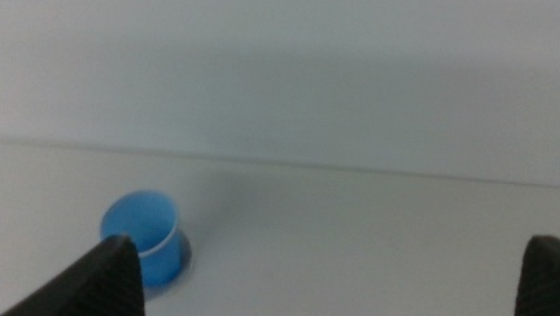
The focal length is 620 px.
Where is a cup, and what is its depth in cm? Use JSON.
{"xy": [140, 216], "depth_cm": 59.6}
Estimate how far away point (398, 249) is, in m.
0.64
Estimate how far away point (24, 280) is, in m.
0.64
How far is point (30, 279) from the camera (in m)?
0.64
